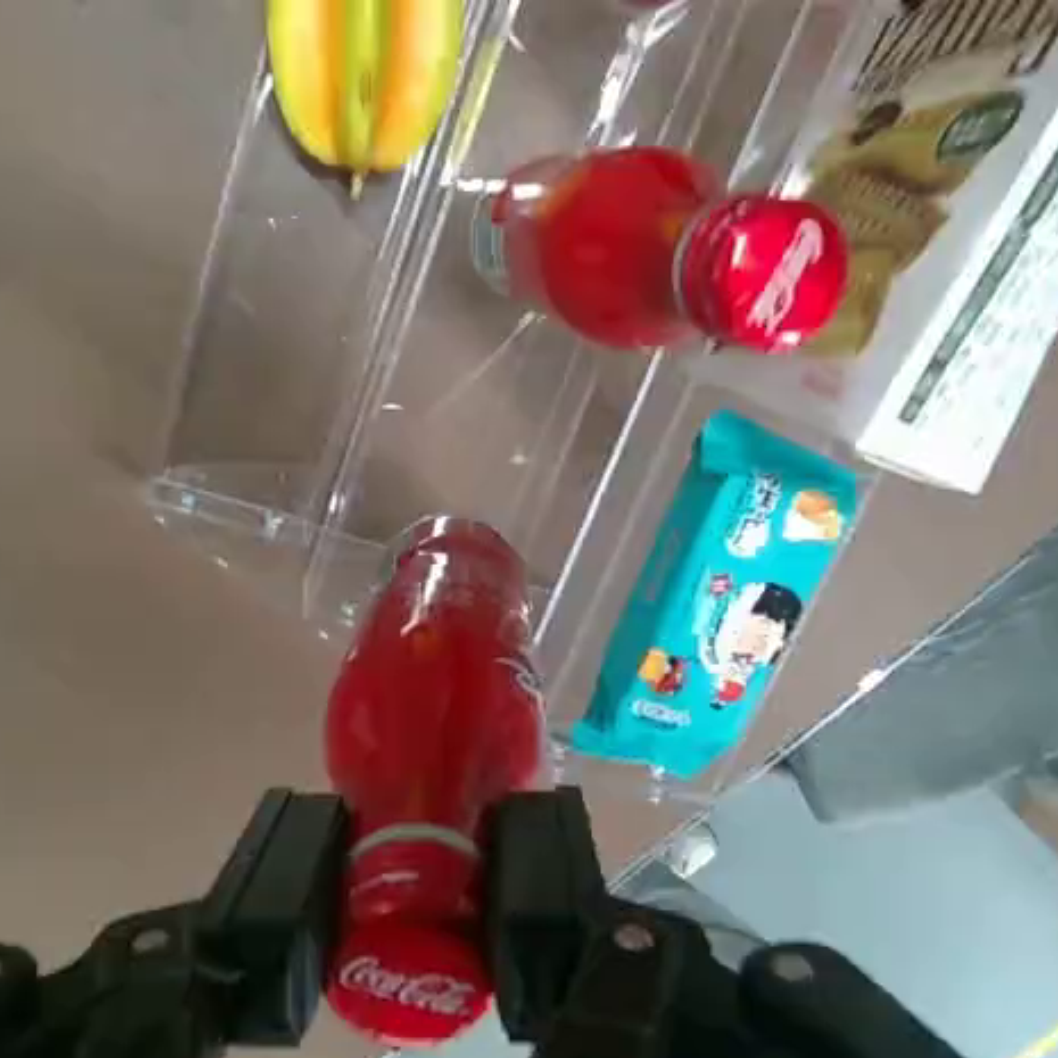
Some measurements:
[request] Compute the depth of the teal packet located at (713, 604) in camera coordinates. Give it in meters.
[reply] Depth: 0.271 m.
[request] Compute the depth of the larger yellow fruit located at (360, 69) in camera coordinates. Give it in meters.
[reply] Depth: 0.307 m.
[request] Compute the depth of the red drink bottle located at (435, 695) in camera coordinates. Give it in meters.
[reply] Depth: 0.155 m.
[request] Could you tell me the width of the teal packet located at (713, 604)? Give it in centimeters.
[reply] Roughly 5.2 cm.
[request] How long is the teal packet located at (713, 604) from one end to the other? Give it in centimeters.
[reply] I'd put the teal packet located at (713, 604) at 11.6 cm.
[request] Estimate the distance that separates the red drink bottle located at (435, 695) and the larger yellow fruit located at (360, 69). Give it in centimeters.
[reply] Estimated: 25.0 cm.
